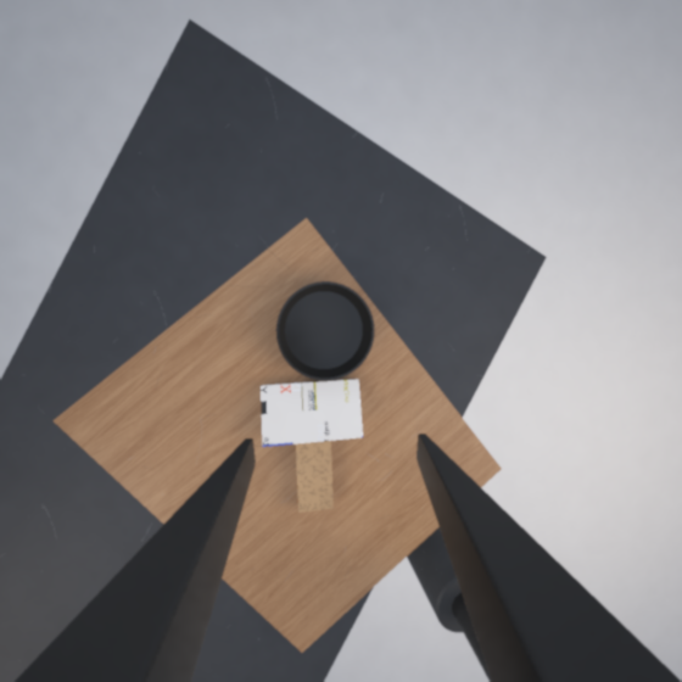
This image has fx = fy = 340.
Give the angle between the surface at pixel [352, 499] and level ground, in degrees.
0
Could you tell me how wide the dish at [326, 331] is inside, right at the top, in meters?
0.115
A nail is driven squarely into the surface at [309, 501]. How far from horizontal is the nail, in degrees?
90
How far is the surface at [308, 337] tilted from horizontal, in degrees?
0
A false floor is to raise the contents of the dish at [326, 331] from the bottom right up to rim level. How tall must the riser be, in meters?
0.020
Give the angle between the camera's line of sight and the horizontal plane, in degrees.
79
